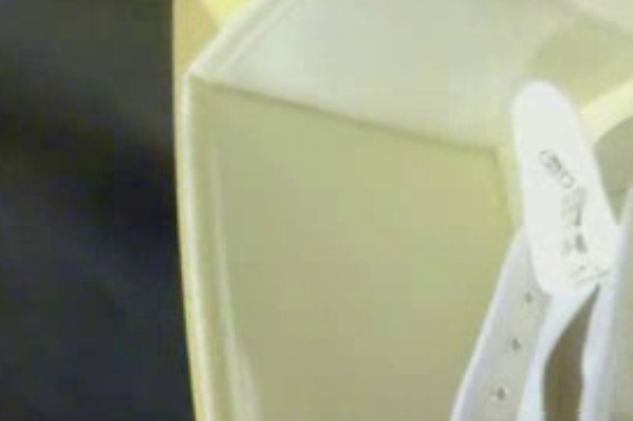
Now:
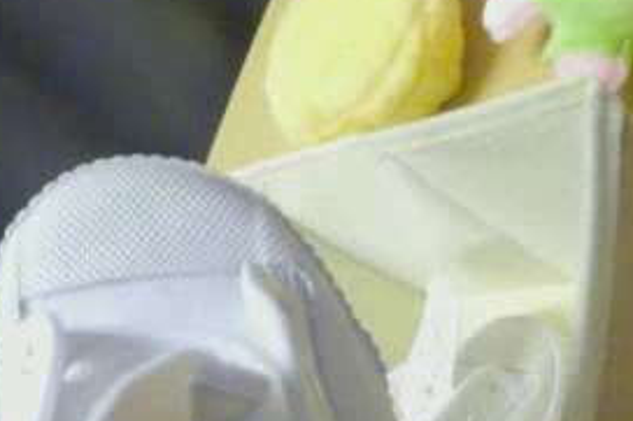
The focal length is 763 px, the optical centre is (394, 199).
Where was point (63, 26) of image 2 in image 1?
out of view
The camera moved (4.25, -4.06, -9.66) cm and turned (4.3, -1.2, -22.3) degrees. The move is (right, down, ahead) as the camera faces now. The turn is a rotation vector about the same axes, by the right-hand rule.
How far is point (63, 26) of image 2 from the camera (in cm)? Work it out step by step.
In image 1: out of view, so can't triangulate
Estimated depth ~ 82.0 cm
